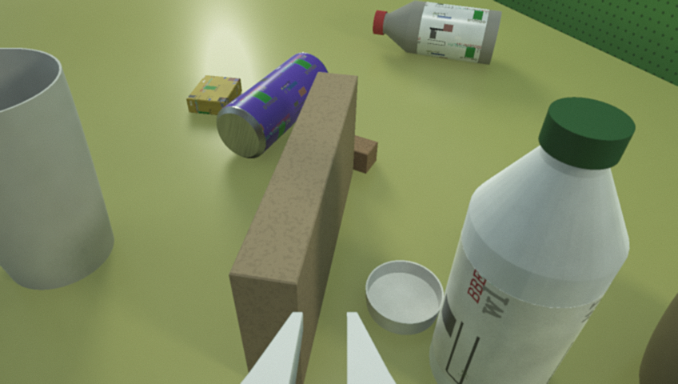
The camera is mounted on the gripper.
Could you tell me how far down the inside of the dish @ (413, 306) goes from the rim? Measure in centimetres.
1
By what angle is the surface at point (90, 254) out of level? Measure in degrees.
85
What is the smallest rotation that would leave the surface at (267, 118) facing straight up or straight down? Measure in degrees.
55
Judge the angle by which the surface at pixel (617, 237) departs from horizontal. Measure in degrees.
59
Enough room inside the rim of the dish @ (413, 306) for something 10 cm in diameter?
no
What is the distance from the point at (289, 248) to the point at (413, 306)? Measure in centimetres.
13
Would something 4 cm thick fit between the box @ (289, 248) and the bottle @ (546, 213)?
yes
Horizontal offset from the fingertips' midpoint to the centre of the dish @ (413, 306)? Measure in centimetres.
12
